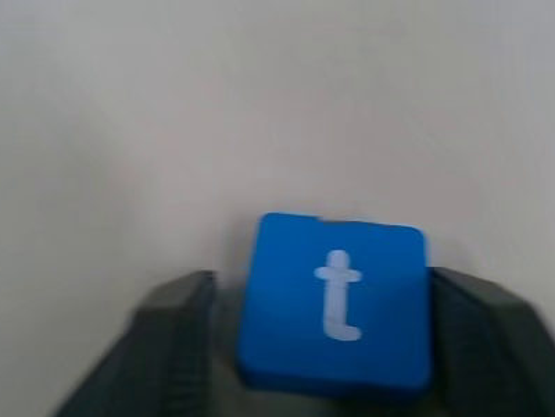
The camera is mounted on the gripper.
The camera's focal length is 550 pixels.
the depth at the point at <305, 181> (inches)? Roughly is fine. Leave out the unit.
5
Compare the point at <208, 334> with the point at <382, 210>: which one is closer to the camera?
point at <208, 334>
Estimate the camera's range to the point at <243, 325>. Use inches. Roughly is fine. Leave out the unit.
4
Depth to the point at <326, 299>, please. Use inches. Roughly is fine. Leave out the unit.
4
